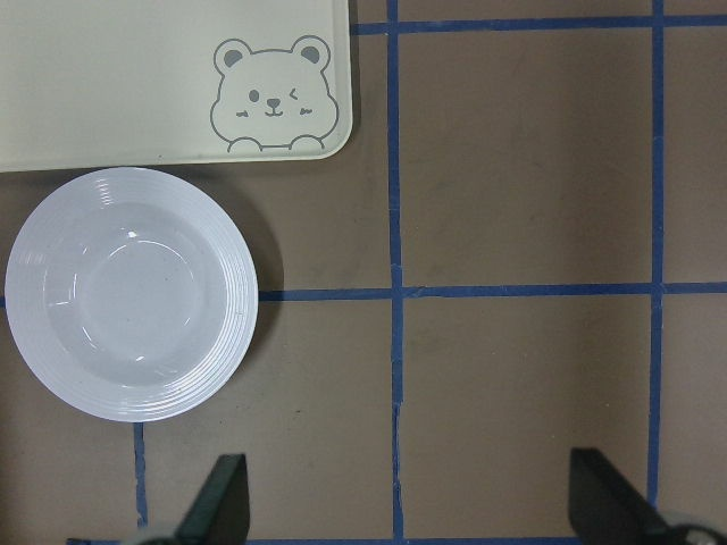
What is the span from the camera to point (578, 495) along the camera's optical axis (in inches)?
5.55

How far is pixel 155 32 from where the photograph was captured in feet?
1.57

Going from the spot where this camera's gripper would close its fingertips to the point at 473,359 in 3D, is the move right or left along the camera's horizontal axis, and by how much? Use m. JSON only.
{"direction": "right", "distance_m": 0.088}

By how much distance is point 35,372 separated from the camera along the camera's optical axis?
46.7 cm

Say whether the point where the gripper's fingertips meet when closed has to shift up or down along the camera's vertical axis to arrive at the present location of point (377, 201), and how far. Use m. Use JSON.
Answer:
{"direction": "up", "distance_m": 0.123}

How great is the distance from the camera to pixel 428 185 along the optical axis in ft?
1.59

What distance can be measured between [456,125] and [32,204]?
15.76 inches

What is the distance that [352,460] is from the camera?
500 millimetres

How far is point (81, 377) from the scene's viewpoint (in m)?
0.47

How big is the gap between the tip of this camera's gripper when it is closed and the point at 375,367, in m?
0.34

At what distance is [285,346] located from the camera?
496mm

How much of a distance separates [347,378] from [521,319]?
0.17m

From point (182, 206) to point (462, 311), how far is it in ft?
0.88

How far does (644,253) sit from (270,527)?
435 mm

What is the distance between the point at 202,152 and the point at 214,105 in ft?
0.15

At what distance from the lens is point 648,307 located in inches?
19.13

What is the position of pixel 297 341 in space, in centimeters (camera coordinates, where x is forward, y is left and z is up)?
(49.5, 6.4, -6.4)

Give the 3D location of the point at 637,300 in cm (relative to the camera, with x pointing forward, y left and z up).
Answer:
(48.6, -25.0, -2.6)

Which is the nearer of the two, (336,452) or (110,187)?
(110,187)

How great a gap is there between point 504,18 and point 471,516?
461 millimetres

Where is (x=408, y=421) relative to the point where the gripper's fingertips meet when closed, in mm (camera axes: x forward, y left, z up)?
(337, -28, -83)

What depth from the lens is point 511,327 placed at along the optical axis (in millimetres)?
490

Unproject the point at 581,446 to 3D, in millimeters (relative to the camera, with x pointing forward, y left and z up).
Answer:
(495, -202, -164)
